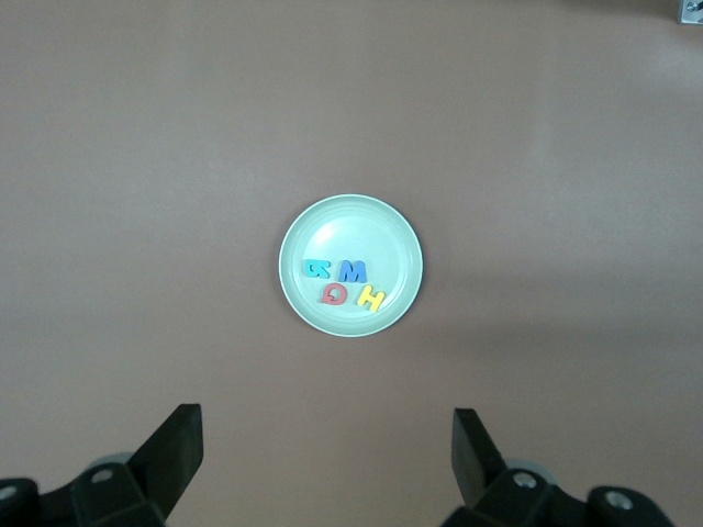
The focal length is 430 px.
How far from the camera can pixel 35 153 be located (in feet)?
1.974

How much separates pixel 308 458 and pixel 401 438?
5.72 inches

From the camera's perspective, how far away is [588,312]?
2.053 feet

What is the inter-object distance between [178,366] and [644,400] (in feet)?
2.308

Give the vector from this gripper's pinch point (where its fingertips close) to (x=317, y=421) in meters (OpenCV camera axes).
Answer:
(-0.045, 0.168, 0.476)

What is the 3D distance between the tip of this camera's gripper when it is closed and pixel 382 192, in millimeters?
479

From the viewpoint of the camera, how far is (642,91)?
59.9 cm

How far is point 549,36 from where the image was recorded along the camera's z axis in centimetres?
59.1

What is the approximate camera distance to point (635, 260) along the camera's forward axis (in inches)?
24.39

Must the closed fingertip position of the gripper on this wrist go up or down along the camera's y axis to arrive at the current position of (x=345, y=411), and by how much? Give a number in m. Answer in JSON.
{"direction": "down", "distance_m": 0.153}

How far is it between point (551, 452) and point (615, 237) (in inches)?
13.31

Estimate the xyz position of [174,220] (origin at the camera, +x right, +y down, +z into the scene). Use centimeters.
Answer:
(-26.1, -6.9, 61.1)

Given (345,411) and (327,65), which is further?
(345,411)

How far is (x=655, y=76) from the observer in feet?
1.958

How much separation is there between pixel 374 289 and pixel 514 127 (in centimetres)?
30.5

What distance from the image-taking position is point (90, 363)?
2.068ft

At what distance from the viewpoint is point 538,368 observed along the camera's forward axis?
2.078ft

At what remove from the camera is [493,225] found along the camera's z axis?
61.4cm

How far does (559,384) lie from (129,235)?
0.673 m

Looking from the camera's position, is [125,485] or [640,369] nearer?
[125,485]

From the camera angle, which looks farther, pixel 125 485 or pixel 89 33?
pixel 89 33

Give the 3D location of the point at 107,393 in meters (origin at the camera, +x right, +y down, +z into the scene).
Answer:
(-0.373, 0.189, 0.635)

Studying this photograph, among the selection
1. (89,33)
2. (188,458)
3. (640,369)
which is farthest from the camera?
(640,369)

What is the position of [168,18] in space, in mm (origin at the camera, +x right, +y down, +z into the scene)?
(-259, -348, 586)

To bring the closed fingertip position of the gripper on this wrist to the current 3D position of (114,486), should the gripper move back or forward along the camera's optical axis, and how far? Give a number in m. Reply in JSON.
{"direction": "back", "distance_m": 0.059}

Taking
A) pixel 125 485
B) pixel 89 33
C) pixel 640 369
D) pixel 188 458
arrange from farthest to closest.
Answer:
pixel 640 369, pixel 89 33, pixel 188 458, pixel 125 485

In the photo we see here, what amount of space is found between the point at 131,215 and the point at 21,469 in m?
0.425
